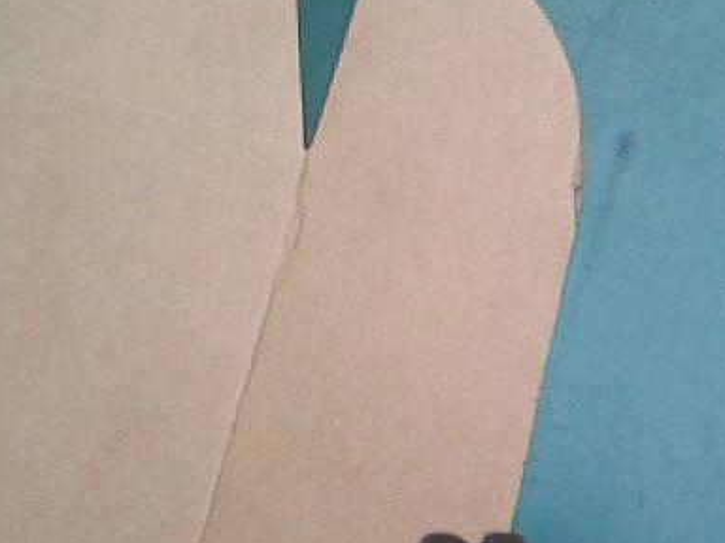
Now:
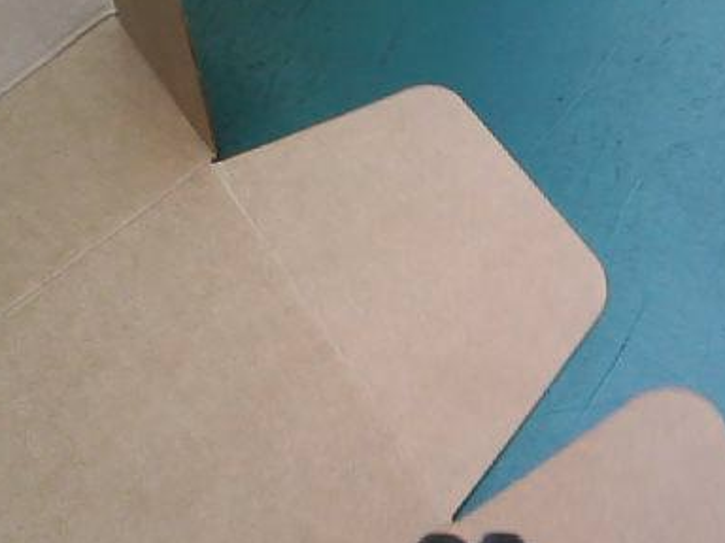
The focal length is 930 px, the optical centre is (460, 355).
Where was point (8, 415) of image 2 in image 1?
out of view
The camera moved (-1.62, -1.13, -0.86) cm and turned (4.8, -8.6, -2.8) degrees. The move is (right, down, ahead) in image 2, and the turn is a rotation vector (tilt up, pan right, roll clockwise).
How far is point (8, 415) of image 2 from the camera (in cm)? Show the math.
In image 1: out of view, so can't triangulate
Estimated depth ≈ 35.3 cm
